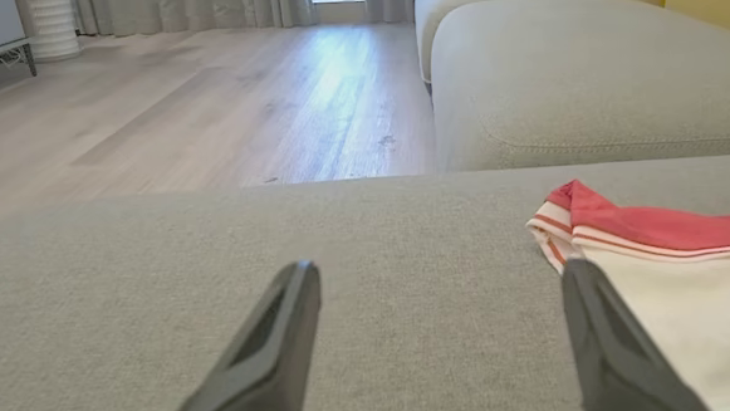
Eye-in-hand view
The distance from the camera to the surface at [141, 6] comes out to 3.79 metres.
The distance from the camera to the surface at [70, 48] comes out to 3.18 metres.
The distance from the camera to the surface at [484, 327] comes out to 0.27 metres.
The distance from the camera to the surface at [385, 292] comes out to 0.31 metres.
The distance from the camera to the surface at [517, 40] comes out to 1.00 metres.
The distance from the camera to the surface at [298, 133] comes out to 1.81 metres.
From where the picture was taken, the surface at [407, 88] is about 2.24 metres away.
